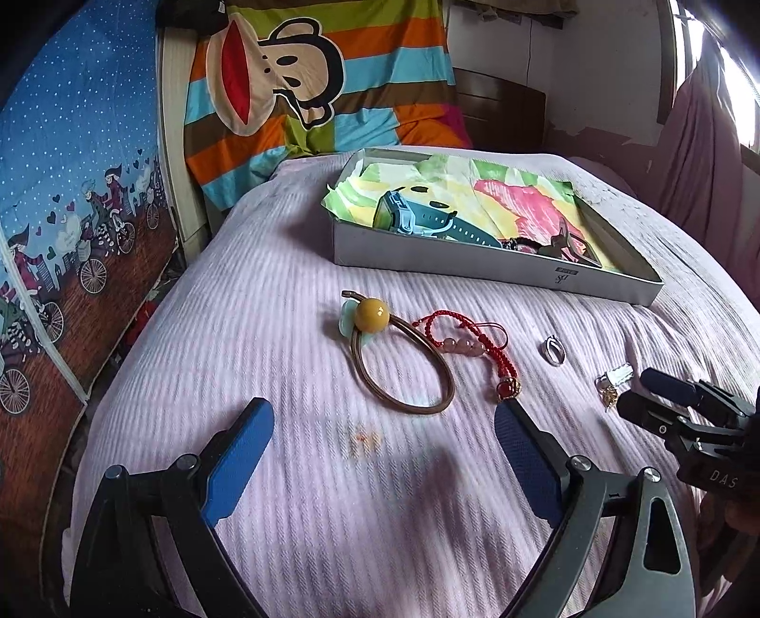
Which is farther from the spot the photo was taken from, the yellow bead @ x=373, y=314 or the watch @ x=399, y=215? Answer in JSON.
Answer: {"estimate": "watch"}
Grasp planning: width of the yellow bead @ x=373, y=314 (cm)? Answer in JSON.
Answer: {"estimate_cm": 1.7}
